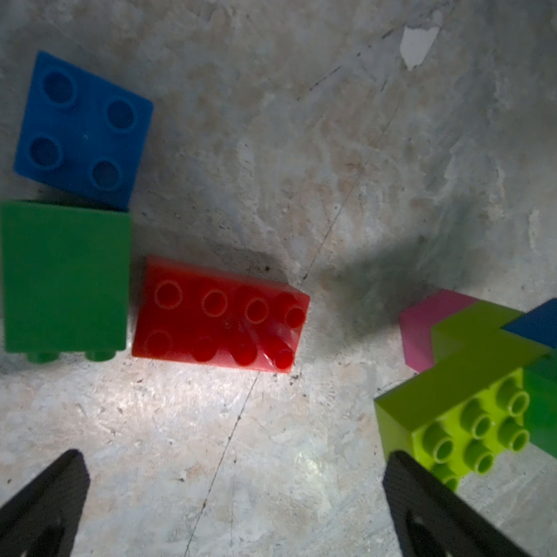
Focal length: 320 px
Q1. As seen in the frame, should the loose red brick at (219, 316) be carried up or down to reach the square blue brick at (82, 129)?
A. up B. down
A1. A

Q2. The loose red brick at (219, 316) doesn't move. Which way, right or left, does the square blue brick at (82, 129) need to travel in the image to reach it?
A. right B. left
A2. A

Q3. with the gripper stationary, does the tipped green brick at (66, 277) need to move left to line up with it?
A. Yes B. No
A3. B

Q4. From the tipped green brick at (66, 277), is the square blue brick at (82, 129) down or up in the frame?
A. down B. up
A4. B

